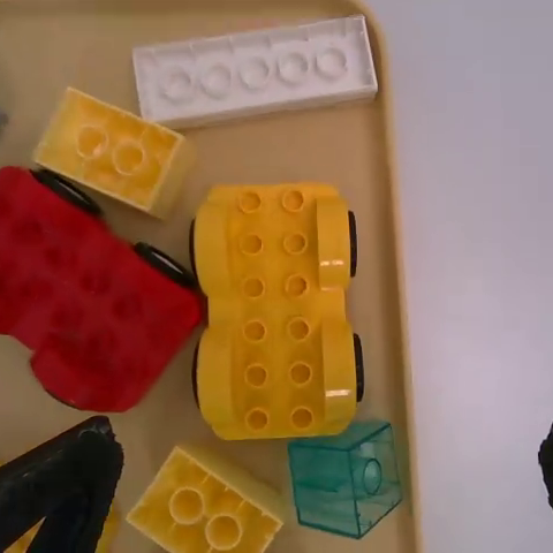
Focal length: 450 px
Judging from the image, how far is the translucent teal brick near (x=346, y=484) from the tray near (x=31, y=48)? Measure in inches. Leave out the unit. 8.8
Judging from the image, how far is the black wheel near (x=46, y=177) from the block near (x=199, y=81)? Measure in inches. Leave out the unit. 2.8
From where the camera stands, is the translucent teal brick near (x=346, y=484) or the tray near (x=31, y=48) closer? translucent teal brick
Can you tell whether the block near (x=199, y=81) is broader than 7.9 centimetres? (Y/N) N
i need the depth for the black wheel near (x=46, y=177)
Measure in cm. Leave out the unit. 16.7
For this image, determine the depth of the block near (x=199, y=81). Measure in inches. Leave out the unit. 7.2
